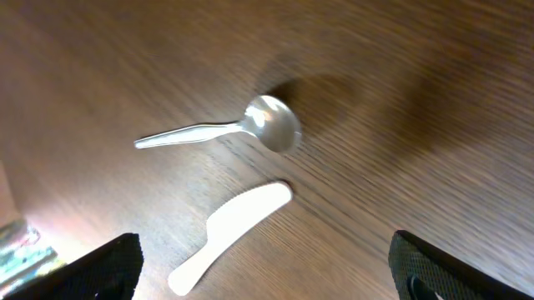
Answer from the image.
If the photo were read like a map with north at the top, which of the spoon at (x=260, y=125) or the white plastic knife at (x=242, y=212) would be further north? the spoon
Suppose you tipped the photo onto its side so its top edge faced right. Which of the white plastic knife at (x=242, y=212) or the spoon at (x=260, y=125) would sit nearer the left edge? the white plastic knife
